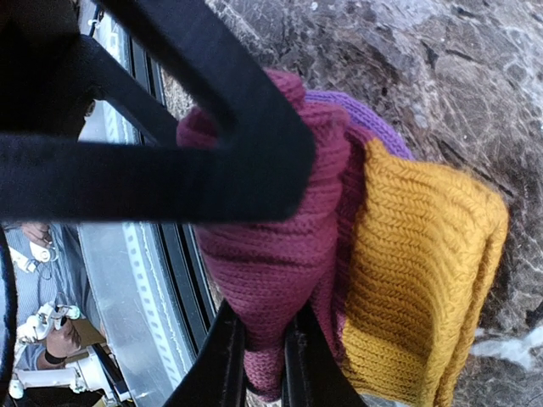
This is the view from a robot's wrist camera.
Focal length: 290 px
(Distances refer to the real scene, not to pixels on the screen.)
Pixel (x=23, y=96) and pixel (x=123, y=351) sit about 45.3 cm from each other.
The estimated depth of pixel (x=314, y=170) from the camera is 5.7 cm.
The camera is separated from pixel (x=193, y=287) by 16.2 cm.
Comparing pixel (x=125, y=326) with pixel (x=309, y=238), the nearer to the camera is pixel (x=309, y=238).
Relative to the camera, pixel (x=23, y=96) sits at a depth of 6.8 cm.
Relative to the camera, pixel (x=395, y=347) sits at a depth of 6.6 cm.
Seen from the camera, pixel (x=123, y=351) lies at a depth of 39.5 cm.
